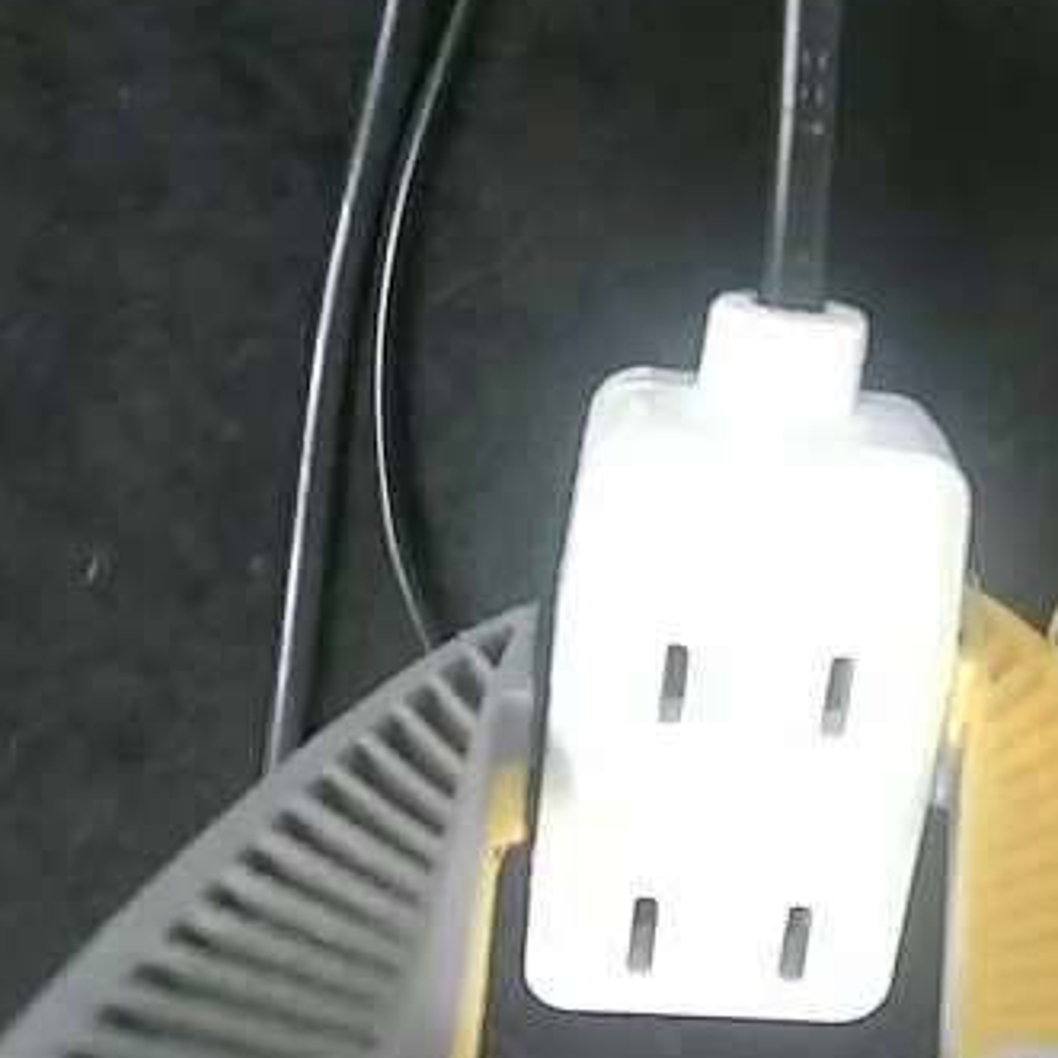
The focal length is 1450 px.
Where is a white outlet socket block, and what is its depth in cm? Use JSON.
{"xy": [765, 554], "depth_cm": 10.9}
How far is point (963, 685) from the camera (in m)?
0.12
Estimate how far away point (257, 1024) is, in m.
0.08
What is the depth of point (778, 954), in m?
0.12
